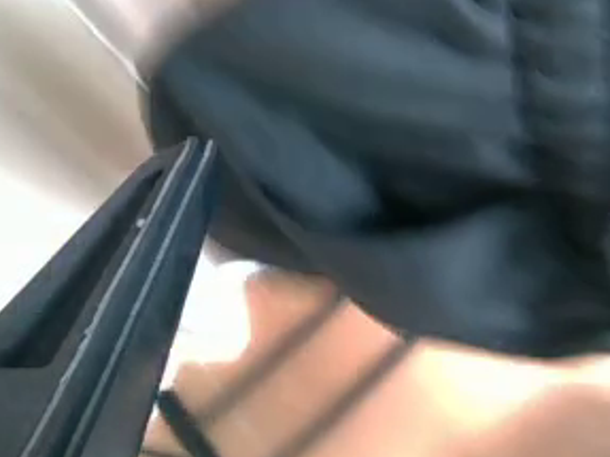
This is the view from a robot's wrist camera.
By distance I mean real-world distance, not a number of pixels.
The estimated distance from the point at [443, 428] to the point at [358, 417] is 0.17 meters.
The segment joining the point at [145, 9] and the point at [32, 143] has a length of 0.22 meters.
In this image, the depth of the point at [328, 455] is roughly 1.37 meters.
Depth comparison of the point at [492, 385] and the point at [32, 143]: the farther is the point at [492, 385].
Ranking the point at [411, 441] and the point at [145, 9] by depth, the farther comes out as the point at [411, 441].
